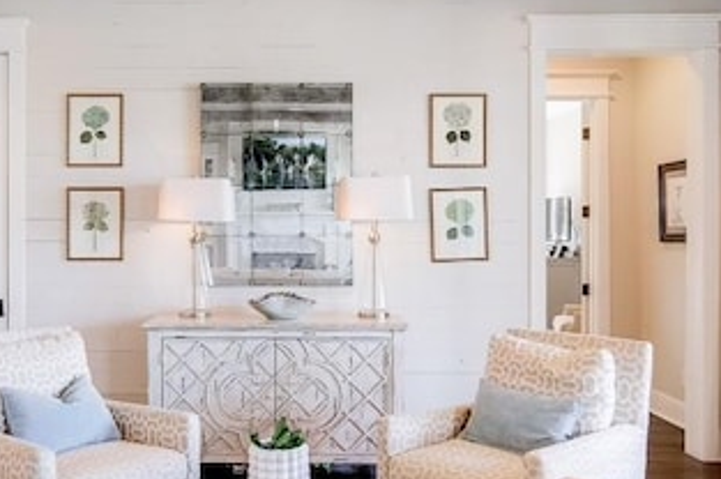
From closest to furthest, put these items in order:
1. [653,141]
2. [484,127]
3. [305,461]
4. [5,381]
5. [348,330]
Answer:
[305,461], [5,381], [348,330], [484,127], [653,141]

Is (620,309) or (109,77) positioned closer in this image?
(109,77)

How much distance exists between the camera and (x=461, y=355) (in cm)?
469

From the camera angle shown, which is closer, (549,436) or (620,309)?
(549,436)

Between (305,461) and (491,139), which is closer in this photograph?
(305,461)

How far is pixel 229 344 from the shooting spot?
12.9 ft

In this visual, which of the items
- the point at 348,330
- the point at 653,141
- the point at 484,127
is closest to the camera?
the point at 348,330

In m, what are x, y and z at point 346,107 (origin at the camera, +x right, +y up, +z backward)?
(-0.10, 0.74, -4.58)

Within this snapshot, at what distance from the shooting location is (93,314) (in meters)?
4.37

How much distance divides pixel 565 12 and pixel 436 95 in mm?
841

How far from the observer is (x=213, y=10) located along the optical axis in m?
4.49

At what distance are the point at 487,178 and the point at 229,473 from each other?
2.18 m

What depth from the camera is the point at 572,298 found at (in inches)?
299

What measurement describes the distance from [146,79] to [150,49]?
0.55 feet

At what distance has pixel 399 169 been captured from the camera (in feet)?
15.2

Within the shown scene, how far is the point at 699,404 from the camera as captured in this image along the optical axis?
193 inches

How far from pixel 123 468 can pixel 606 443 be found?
170 cm

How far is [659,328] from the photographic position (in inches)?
236

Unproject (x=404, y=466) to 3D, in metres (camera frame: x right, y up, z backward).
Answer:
(0.15, -0.83, -2.97)

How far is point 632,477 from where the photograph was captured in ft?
10.2

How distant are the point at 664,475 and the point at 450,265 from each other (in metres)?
1.57

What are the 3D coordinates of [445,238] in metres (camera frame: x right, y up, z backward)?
(0.46, 0.00, -4.68)

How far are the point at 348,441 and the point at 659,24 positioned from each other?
9.44 feet
